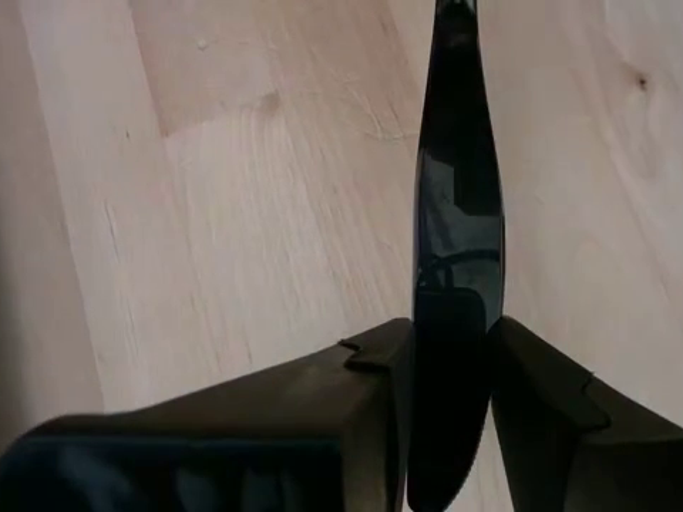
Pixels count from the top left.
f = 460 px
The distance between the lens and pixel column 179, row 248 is 17.3 centimeters.
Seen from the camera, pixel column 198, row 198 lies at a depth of 17.4 centimeters.
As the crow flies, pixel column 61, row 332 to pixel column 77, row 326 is 0.7 centimeters.
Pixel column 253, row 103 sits 17.2 centimeters from the camera.
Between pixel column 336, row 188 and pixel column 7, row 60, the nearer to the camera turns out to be pixel column 336, row 188.
